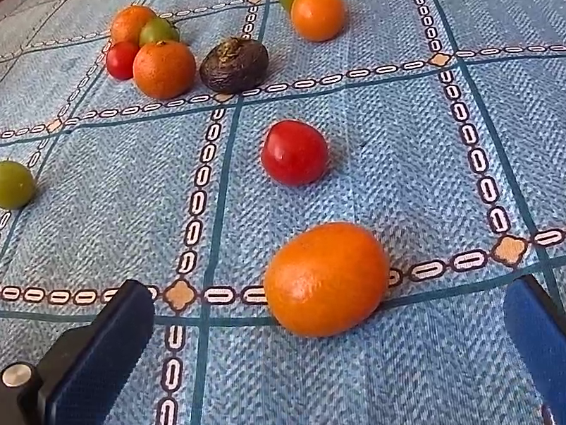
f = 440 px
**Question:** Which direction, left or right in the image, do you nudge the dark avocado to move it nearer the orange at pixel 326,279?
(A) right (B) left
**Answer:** A

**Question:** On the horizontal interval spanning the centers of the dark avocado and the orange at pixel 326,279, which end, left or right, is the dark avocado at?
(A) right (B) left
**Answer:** B

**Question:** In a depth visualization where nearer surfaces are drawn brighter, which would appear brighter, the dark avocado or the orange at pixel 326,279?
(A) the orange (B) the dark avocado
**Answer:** A

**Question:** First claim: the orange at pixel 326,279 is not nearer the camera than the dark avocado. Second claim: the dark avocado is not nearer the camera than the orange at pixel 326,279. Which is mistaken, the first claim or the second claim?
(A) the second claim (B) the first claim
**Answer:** B

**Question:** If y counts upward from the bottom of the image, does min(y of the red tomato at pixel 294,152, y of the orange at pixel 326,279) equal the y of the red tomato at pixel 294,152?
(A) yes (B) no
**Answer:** B

